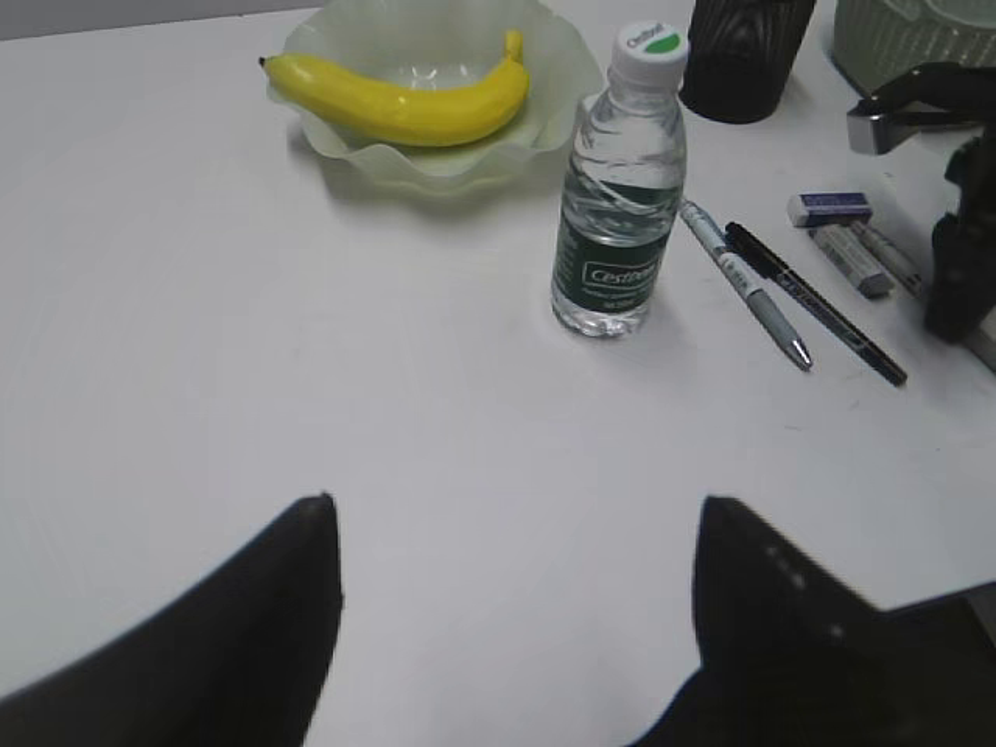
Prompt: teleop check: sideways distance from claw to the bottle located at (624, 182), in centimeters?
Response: right: 5.4

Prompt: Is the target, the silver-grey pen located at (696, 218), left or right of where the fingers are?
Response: right

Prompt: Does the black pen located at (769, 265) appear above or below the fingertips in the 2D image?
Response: Above.

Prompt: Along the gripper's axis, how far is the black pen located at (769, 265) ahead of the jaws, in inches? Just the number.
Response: 14.0

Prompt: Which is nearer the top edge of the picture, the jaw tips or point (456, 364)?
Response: Point (456, 364).

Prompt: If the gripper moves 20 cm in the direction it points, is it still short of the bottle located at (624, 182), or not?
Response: Yes.

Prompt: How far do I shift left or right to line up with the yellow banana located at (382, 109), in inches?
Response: left: 3.2

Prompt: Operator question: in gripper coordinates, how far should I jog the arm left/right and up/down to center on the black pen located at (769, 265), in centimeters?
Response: right: 16.1 and down: 5.0

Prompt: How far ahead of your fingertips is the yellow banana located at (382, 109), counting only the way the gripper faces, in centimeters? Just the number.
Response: 41.9

